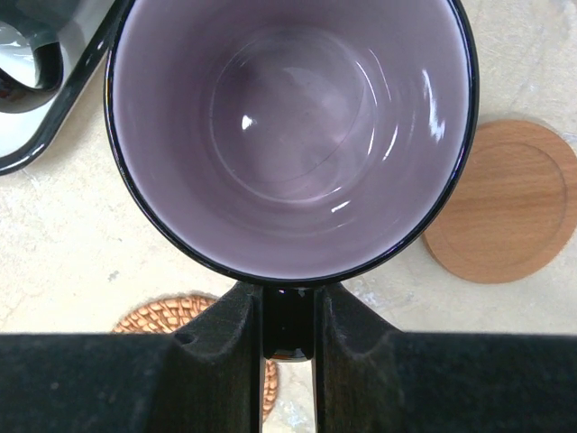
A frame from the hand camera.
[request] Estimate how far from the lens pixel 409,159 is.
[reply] approx. 12 centimeters
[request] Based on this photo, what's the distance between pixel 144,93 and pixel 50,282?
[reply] approx. 18 centimeters
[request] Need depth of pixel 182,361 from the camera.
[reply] approx. 4 centimeters
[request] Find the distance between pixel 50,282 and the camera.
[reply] approx. 23 centimeters
